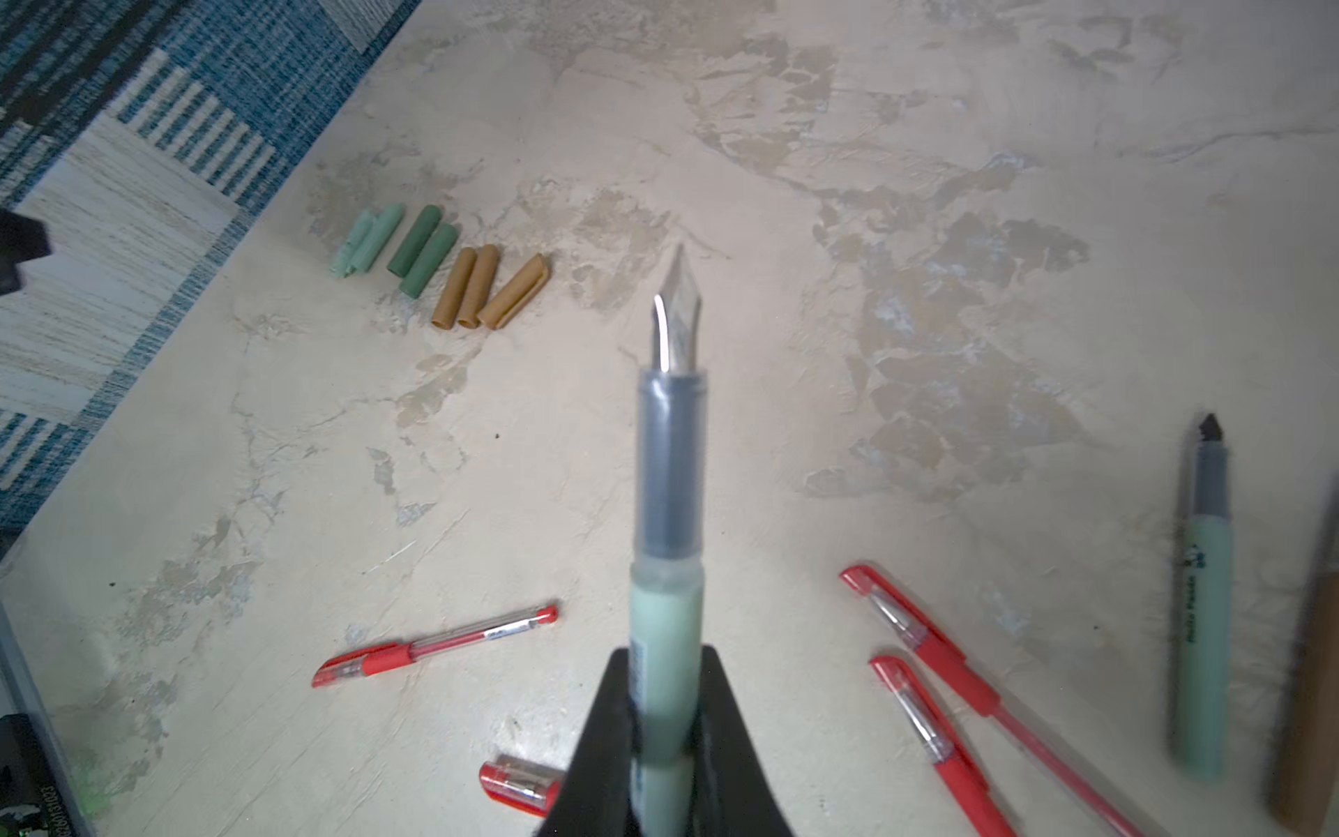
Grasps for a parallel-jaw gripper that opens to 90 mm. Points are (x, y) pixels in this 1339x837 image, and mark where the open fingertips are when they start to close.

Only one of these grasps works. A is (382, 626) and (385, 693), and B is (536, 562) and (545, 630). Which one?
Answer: A

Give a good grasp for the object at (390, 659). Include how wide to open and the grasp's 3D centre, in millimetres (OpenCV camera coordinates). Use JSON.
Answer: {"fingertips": [[395, 624], [395, 688]], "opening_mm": 30, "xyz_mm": [-146, 125, 259]}

